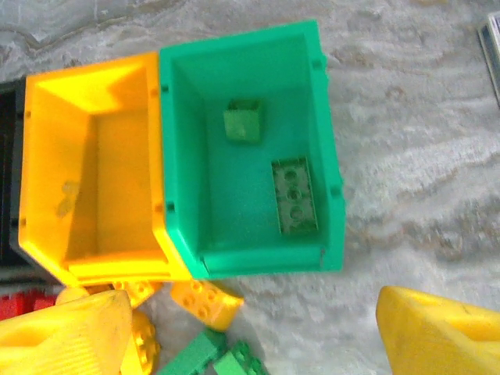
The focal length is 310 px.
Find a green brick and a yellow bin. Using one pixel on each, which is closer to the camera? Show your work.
Green brick: pixel (207, 348), depth ≈ 24.5 cm
Yellow bin: pixel (92, 226), depth ≈ 30.1 cm
Compare the depths: 24.5 < 30.1
Closer: green brick
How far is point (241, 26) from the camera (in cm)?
31.1
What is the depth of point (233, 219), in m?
0.283
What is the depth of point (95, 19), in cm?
34.7
